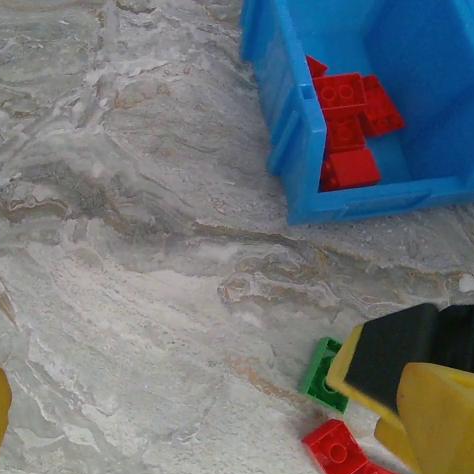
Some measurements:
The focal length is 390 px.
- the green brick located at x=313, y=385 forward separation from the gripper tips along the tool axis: 15 centimeters.
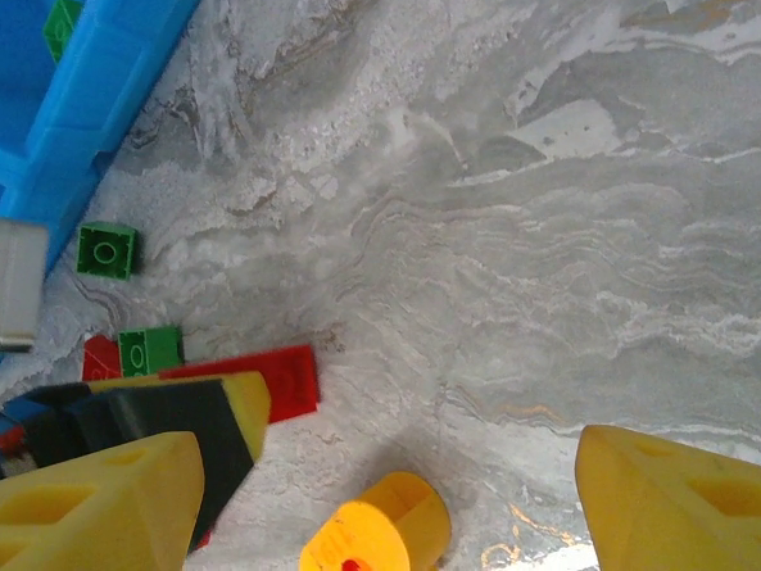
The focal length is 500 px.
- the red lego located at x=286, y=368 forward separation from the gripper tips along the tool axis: 12 centimeters.
